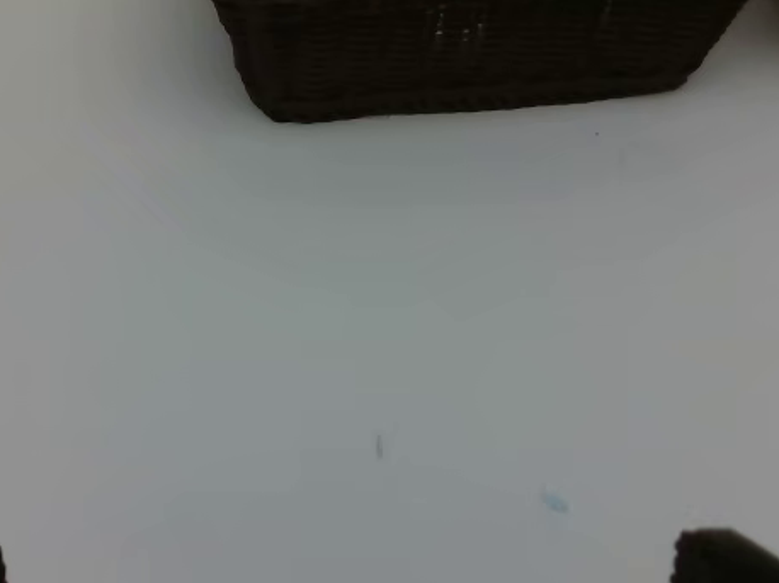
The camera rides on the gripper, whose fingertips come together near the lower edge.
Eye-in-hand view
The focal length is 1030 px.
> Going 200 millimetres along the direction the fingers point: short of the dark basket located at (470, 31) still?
Yes
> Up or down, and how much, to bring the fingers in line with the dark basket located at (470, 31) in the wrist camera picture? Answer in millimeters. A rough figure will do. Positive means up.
28
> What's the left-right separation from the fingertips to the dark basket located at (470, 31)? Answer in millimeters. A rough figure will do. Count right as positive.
52
